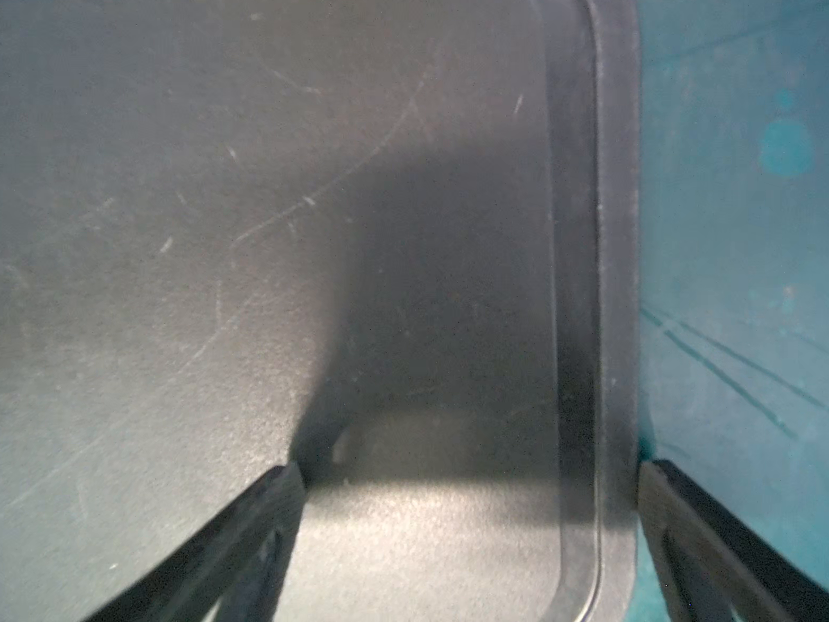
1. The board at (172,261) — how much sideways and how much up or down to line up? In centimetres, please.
7.2cm left and 5.5cm up, then it's aligned.
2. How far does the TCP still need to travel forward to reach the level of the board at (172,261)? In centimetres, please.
The board at (172,261) is 1.9cm ahead.
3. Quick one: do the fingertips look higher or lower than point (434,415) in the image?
The fingertips are lower in the image.
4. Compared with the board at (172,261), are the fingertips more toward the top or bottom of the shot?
The fingertips are nearer the bottom of the shot than the board at (172,261).
